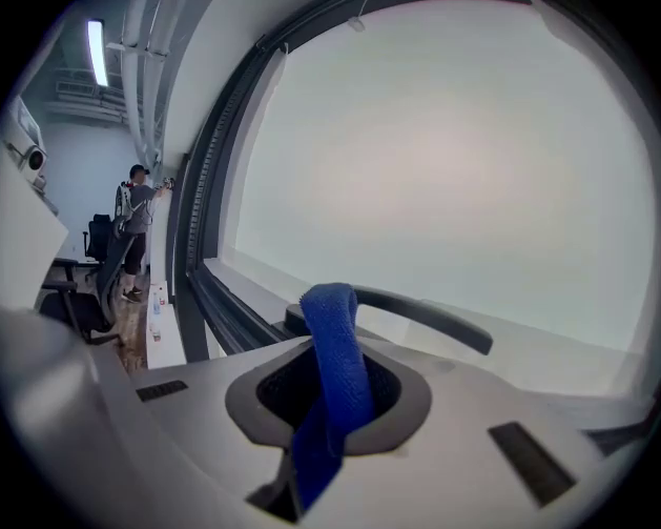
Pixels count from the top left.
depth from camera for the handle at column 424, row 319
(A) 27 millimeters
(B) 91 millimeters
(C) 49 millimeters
(B)
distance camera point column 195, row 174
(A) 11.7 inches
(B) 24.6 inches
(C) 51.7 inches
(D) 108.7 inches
(A)
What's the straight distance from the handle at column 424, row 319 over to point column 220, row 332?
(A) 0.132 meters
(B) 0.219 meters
(B)
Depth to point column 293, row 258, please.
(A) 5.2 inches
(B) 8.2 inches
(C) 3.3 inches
(B)
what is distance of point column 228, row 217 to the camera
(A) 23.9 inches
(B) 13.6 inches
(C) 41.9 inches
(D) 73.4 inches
(B)
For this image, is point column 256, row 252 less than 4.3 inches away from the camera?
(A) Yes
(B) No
(B)
